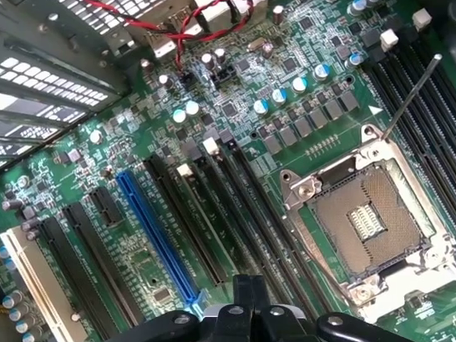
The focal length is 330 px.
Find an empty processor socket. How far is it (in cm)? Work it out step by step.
Position in the image: (369, 222)
Opposite edges: (349, 178), (393, 263)
Size in pixels = sqrt((393 - 349)**2 + (263 - 178)**2) = 96 px
Actual size ~ 5.7 cm
Depth = focal length * actual size / size in pixels = 330 * 5.7 / 96 = 19.6 cm
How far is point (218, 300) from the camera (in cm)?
21.0
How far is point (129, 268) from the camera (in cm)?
21.5
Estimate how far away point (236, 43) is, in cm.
20.5
